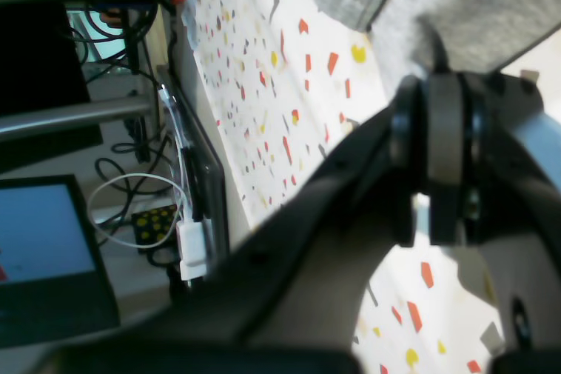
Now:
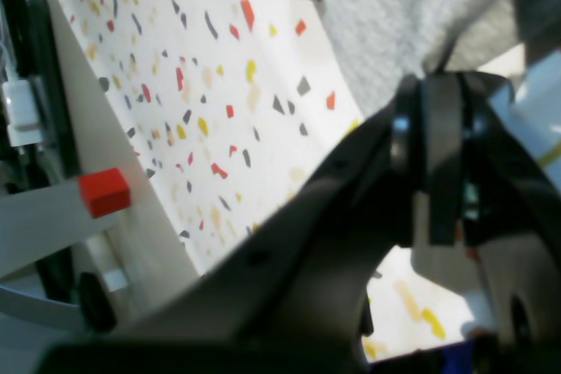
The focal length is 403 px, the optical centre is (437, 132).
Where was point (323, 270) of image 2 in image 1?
on the gripper
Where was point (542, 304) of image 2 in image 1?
on the gripper
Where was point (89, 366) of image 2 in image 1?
on the gripper
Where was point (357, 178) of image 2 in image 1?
on the gripper
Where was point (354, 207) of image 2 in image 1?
on the gripper
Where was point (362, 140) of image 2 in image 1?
on the gripper
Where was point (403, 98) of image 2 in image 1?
on the gripper
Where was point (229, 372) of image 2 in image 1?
on the gripper
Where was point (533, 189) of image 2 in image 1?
on the gripper
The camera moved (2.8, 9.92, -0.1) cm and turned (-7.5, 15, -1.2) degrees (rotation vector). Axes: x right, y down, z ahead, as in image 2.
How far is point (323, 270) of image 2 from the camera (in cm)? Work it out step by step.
Same point in image 1: it moves with the camera, so can't triangulate
Depth by eye ~ 7.0 cm
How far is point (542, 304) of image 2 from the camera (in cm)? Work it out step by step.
Same point in image 1: it moves with the camera, so can't triangulate
Depth by eye ~ 6.9 cm
